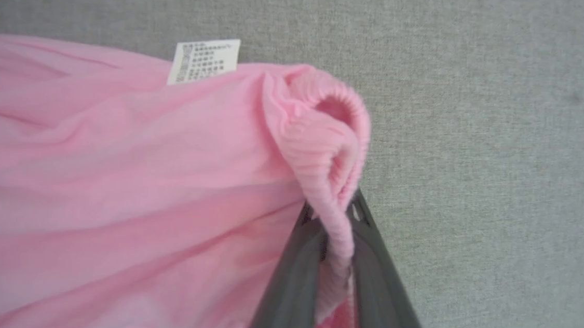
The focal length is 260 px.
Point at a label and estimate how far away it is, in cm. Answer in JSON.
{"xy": [203, 60], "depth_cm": 11.1}
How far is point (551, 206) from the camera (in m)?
0.15
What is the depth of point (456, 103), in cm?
13.5
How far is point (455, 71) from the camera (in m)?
0.13
